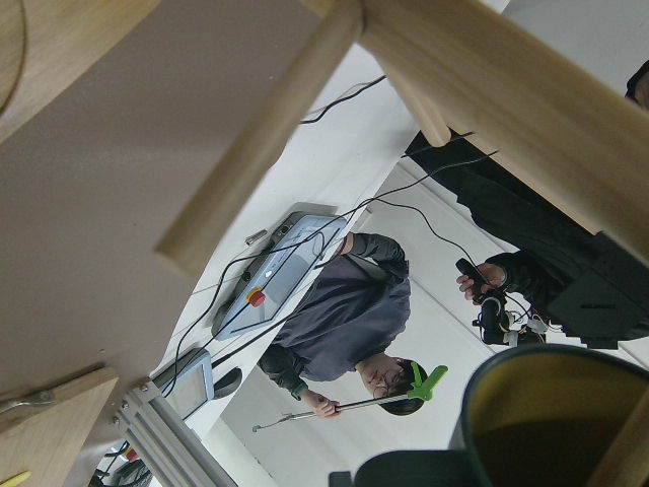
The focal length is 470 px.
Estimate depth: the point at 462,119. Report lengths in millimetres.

115 millimetres.

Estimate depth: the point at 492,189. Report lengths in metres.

1.206 metres.

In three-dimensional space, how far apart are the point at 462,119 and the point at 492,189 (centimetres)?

116.6 centimetres.

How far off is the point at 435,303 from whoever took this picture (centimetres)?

240.6 centimetres.

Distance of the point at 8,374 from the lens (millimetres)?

340 millimetres.

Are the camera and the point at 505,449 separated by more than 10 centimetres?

Yep.

